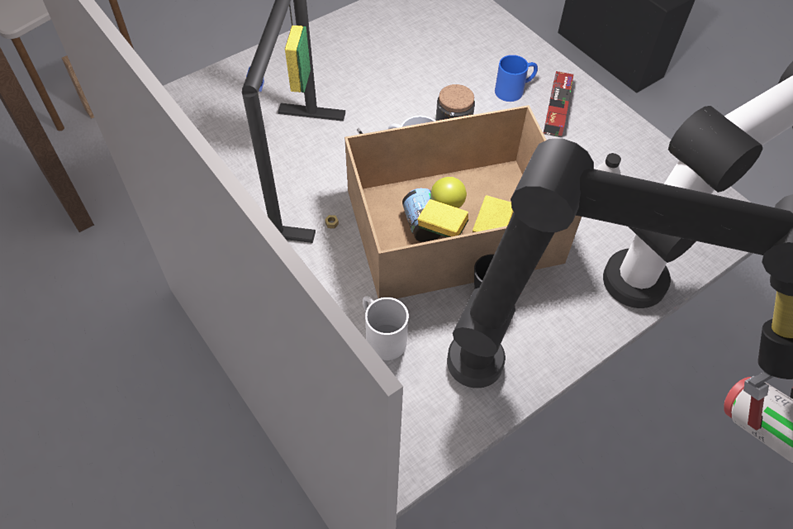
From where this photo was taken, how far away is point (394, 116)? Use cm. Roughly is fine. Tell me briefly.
Estimated at 178 centimetres.

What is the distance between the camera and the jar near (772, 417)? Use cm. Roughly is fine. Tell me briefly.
It's about 108 centimetres away.

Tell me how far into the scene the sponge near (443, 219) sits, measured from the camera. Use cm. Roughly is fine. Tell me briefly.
That's 147 centimetres.

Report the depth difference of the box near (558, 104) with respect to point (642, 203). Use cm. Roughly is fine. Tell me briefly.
84 centimetres.

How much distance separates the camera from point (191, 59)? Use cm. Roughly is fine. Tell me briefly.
About 307 centimetres.

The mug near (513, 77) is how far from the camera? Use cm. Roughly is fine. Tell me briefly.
That's 175 centimetres.

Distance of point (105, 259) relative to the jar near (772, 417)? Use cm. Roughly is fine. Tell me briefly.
I get 210 centimetres.

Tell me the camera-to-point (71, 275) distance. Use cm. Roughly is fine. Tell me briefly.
Its depth is about 245 centimetres.

